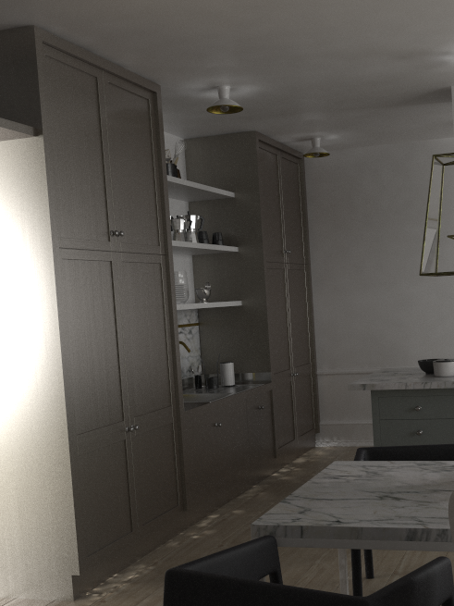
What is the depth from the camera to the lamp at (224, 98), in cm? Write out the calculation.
Edges: (206, 109), (243, 108)
True size across the line of sight ≈ 19.7 cm
Size in the image = √((243 − 206)² + (109 − 108)²) = 37 px
Focal length ≈ 820 px
Distance = focal length × true size / size in the image = 820 × 19.7 / 37 = 436.6 cm
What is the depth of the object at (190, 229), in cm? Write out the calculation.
Edges: (178, 231), (207, 231)
True size across the line of sight ≈ 17.9 cm
Size in the image = 207 − 178 = 29 px
Distance = focal length × true size / size in the image = 820 × 17.9 / 29 = 506.1 cm
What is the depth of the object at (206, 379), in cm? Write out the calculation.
Edges: (188, 372), (234, 374)
True size across the line of sight ≈ 31.3 cm
Size in the image = √((234 − 188)² + (374 − 372)²) = 46 px
Distance = focal length × true size / size in the image = 820 × 31.3 / 46 = 558.0 cm
